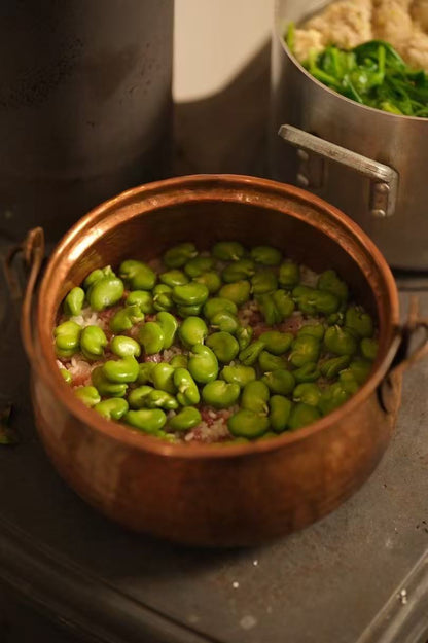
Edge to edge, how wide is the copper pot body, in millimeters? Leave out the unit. 199
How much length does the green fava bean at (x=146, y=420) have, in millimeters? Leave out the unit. 24
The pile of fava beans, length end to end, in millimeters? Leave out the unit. 194
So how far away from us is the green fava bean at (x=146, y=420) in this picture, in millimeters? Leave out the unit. 808
